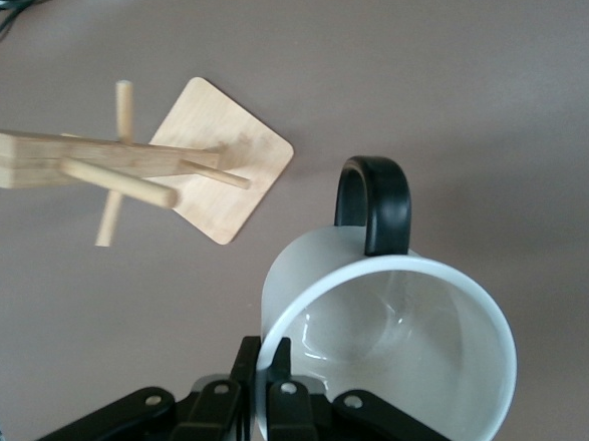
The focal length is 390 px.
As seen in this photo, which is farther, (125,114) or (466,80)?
(466,80)

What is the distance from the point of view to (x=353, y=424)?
103mm

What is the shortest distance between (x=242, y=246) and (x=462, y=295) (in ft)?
1.28

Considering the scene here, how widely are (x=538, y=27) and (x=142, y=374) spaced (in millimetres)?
683

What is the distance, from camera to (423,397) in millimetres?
180

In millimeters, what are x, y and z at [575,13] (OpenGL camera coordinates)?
(316, 233, -443)

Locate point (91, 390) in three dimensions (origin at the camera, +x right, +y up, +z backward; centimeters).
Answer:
(-30.7, -25.8, -57.6)

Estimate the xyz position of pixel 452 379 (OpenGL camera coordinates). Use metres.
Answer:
(0.070, -0.071, -0.172)

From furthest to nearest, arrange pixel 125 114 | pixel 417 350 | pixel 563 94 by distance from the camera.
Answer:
1. pixel 563 94
2. pixel 125 114
3. pixel 417 350

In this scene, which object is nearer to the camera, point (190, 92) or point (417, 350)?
point (417, 350)

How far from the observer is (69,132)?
20.56 inches

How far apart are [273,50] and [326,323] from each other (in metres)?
0.38

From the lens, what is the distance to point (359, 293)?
0.698 ft

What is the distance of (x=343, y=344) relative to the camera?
21.9 cm

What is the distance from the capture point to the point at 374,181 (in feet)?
0.46

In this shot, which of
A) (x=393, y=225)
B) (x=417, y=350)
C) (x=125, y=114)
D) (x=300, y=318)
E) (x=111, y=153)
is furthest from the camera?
(x=125, y=114)

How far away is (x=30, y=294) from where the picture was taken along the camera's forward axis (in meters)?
0.56

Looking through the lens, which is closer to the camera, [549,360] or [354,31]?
[354,31]

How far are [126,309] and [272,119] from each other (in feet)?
1.11

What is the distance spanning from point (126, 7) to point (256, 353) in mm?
511

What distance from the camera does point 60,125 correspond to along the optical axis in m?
0.52

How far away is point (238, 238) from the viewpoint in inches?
20.45

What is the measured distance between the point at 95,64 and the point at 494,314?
54.8 cm
